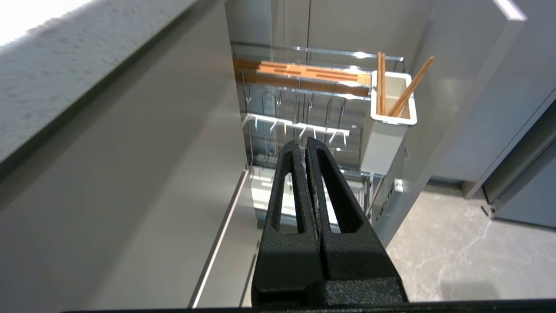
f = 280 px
Input: Compute the depth of pixel [552, 54] in camera coordinates. Report lengths in centimeters. A rough figure will do. Tell me briefly.
Output: Roughly 63 centimeters from the viewpoint.
Input: Which is further off, pixel [522, 151] or pixel [132, 23]? Answer in a sentence.
Output: Pixel [522, 151] is deeper.
Input: Find out if pixel [76, 220] is farther than 30 centimeters from the camera
Output: No
Input: How far is pixel [70, 296] located from pixel [93, 276]? Report lengths in centimeters. A rough figure will do. Answer in a sentence.
Output: I'd say 2 centimeters.
Input: What is the depth value of pixel [200, 278]? Report lengths in centimeters. A rough figure will do. Tell me briefly.
Output: About 44 centimeters.
Input: What distance is pixel [70, 296] from the camera at? Report lengths in centimeters. A rough figure will do. Tell me briefly.
Output: About 20 centimeters.
